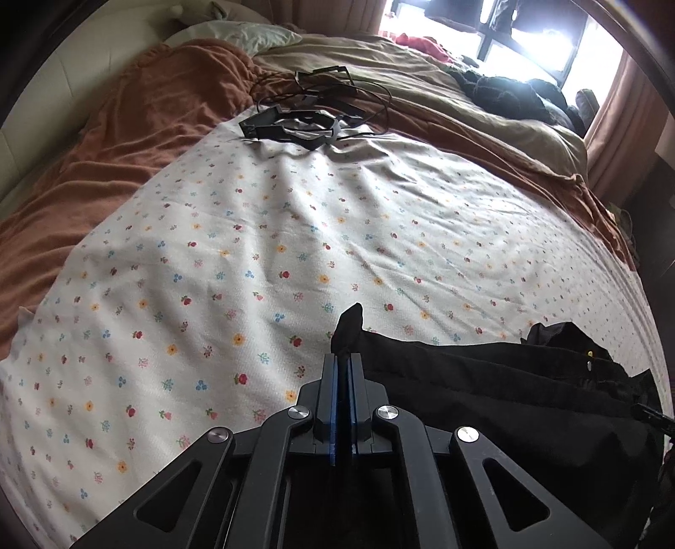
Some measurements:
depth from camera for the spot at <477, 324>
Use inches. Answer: About 7.7 in from the camera.
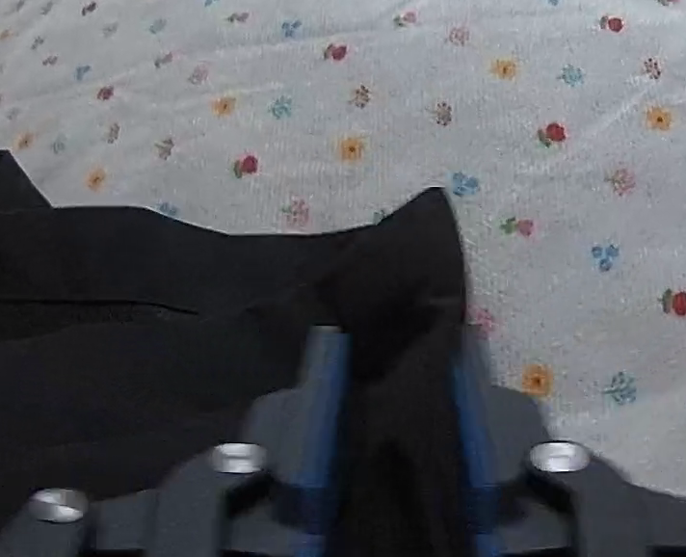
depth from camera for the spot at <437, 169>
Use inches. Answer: About 5.7 in from the camera.
